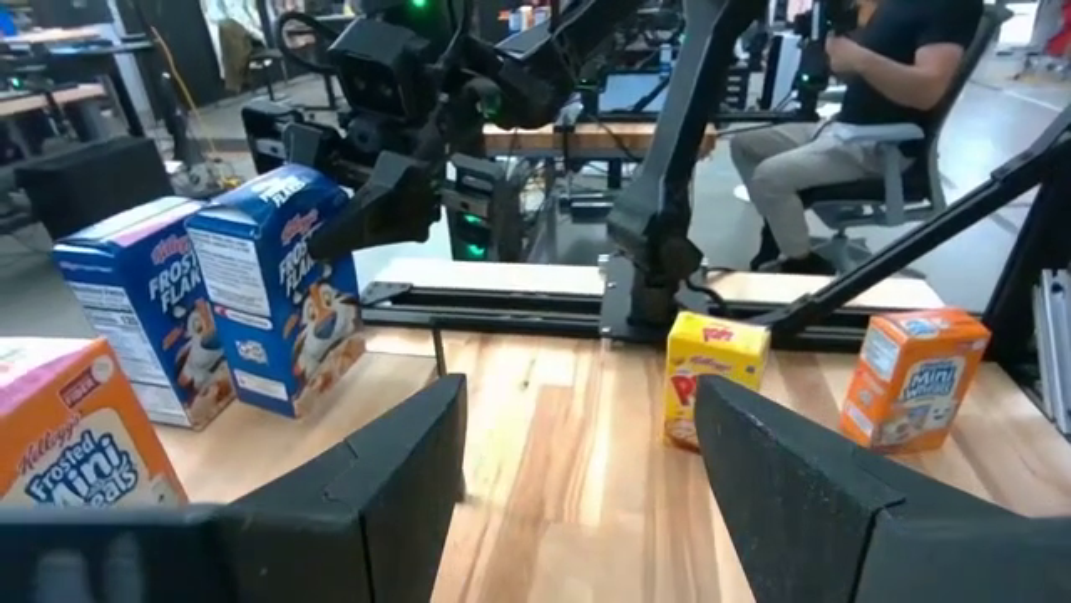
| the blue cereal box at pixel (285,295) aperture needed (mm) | 78 |
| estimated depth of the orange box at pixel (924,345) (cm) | 42 |
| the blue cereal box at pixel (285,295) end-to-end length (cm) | 13 |
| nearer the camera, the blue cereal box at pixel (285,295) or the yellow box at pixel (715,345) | blue cereal box |
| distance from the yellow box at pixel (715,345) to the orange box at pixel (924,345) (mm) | 162 |
